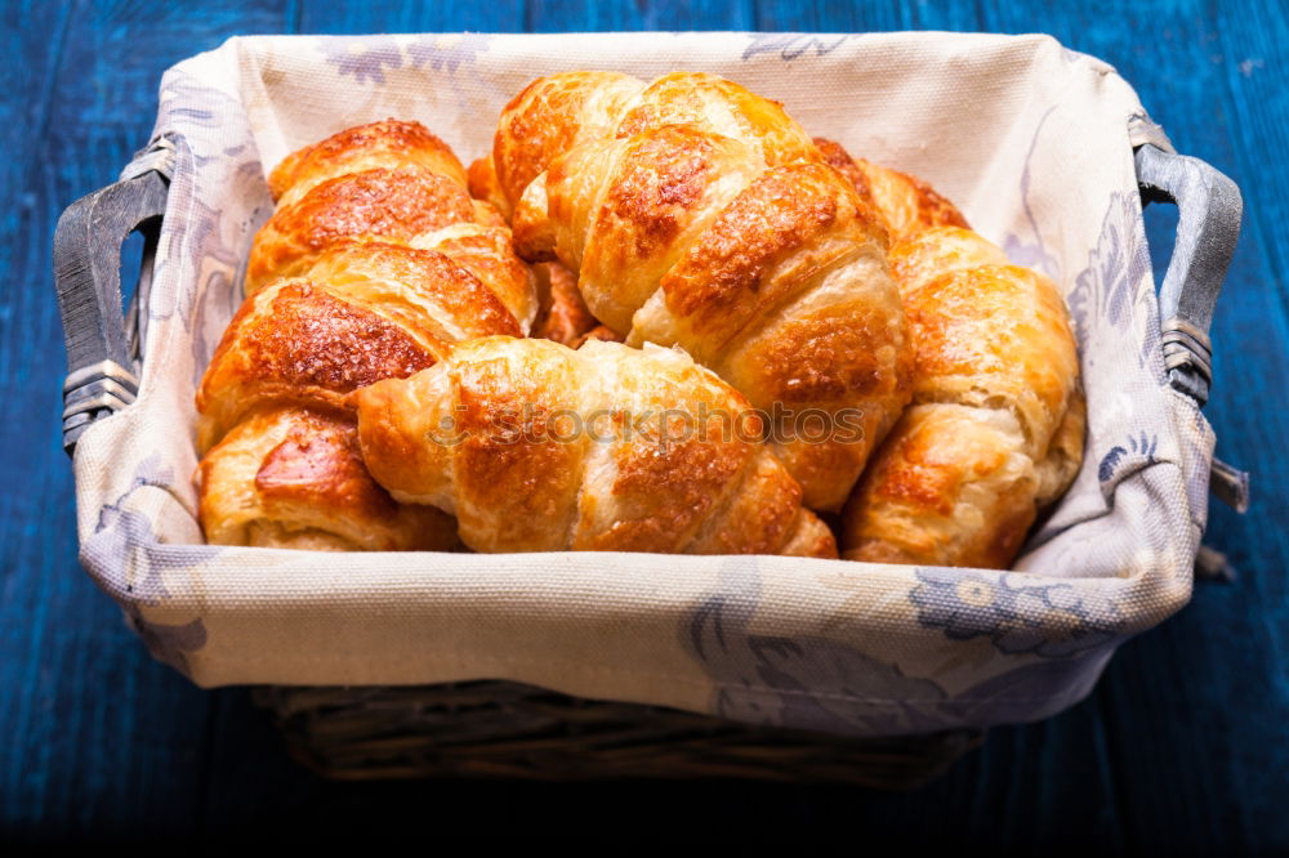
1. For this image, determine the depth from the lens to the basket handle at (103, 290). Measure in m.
0.456 metres
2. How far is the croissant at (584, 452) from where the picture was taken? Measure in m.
0.432 metres
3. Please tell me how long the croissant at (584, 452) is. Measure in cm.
12.0 centimetres
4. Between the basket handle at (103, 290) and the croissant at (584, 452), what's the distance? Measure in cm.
13.5 centimetres
